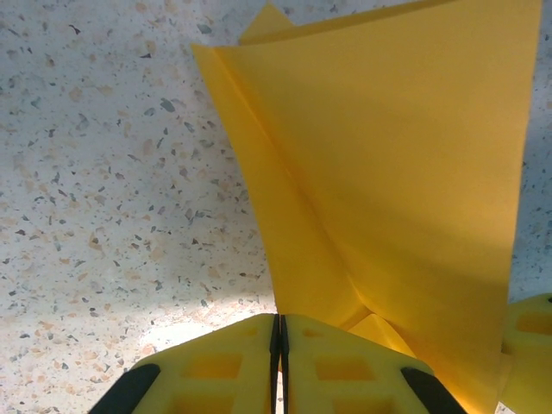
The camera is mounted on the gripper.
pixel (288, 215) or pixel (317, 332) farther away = pixel (288, 215)
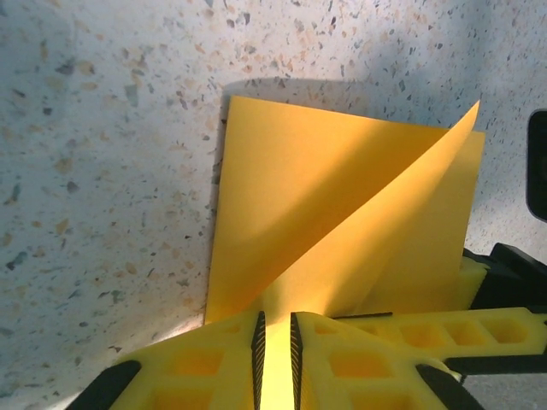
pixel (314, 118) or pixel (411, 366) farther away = pixel (314, 118)
